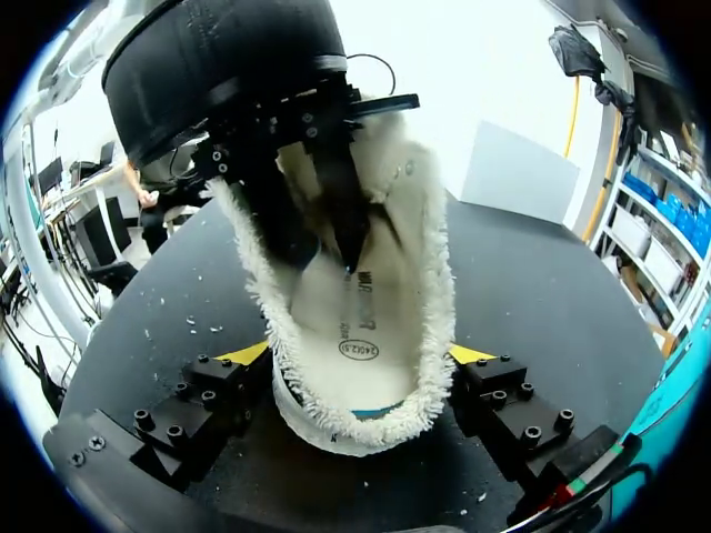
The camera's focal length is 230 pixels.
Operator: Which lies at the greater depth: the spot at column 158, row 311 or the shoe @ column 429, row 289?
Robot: the spot at column 158, row 311
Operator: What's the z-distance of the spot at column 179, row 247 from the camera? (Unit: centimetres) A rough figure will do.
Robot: roughly 19 centimetres
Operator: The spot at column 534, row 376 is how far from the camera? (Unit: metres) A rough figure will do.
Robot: roughly 0.11 metres
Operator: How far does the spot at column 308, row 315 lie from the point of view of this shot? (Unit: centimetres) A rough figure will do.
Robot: roughly 12 centimetres
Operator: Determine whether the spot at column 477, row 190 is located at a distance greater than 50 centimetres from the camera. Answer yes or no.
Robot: no
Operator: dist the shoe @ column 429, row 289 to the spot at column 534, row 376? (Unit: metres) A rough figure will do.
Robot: roughly 0.11 metres
